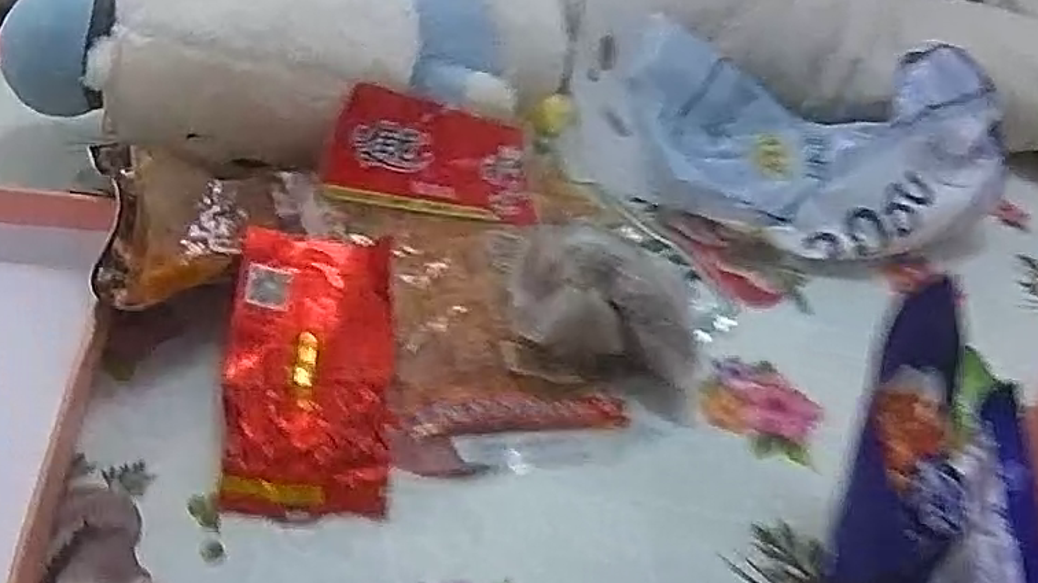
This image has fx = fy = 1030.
What sign is the plush toy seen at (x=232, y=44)'s horizontal offset from centre if leftward counts as positive, negative or positive? Answer: Positive.
Which vertical edge of the picture, right or left, is furthest from the red packet seen at (x=309, y=366)? Answer: Right.
If this image were projected onto a see-through screen, is the purple-blue bag seen at (x=942, y=527) on the left or right for viewers on the projector's side? Answer: Right.
